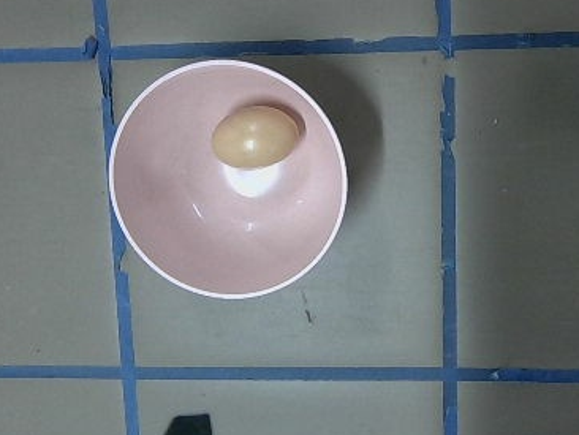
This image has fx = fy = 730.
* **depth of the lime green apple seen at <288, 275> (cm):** Not found
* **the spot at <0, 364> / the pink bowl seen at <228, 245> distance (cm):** 21.6
